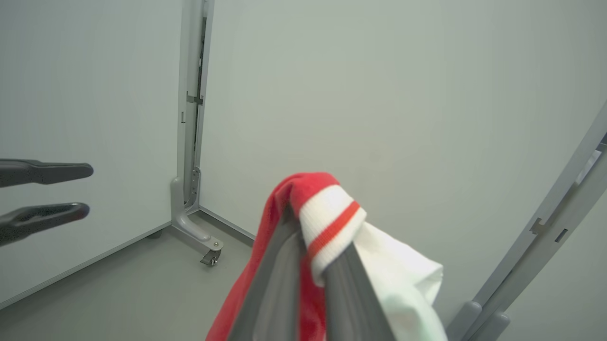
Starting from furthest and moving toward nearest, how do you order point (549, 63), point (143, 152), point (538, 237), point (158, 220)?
point (158, 220), point (143, 152), point (538, 237), point (549, 63)

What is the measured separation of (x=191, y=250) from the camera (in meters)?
0.882

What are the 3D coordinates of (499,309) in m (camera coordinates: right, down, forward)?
(0.529, 0.338, 0.603)

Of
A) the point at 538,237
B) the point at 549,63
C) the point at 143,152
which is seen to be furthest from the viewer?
the point at 143,152

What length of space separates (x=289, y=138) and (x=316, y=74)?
0.661 ft

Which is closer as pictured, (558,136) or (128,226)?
(558,136)

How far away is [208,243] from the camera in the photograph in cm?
84.1

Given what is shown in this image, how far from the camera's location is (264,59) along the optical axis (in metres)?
0.684

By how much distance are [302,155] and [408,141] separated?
305mm

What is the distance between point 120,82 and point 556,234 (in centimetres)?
110.7

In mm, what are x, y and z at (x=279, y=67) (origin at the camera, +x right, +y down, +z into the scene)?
(-74, -345, 670)

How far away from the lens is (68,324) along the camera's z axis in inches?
21.52

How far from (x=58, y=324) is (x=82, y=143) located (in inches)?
18.41

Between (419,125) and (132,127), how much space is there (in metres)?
0.754

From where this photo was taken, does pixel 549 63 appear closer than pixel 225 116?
Yes

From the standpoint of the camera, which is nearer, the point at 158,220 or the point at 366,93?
the point at 366,93

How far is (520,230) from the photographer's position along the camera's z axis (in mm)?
541

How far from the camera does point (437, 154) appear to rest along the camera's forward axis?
57.5 cm

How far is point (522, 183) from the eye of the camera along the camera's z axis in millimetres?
517

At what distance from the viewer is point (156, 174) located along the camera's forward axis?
0.743 m

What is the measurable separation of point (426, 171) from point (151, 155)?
2.599ft

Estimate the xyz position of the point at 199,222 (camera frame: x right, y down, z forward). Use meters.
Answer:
(-0.467, 0.161, 1.022)

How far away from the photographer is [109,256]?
765 mm
